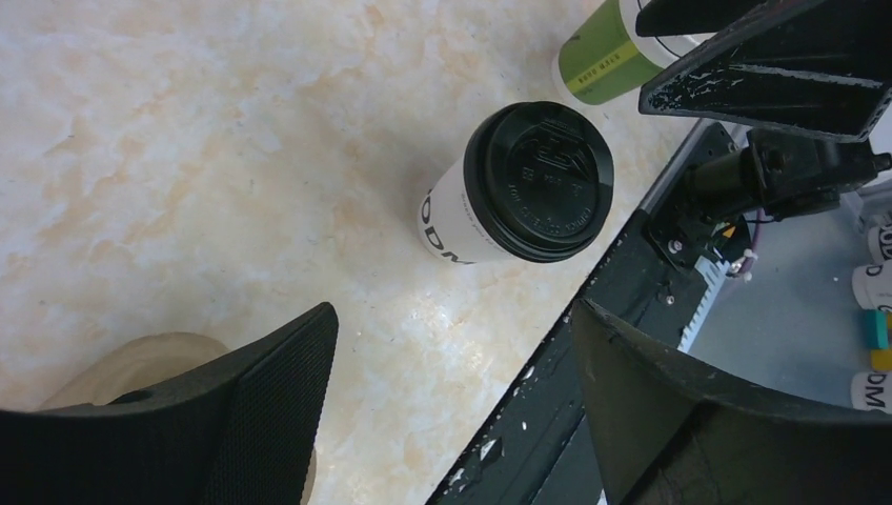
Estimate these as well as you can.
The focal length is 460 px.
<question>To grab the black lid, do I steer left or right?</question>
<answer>Right.</answer>
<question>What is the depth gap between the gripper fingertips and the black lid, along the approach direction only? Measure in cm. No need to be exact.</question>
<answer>11 centimetres.</answer>
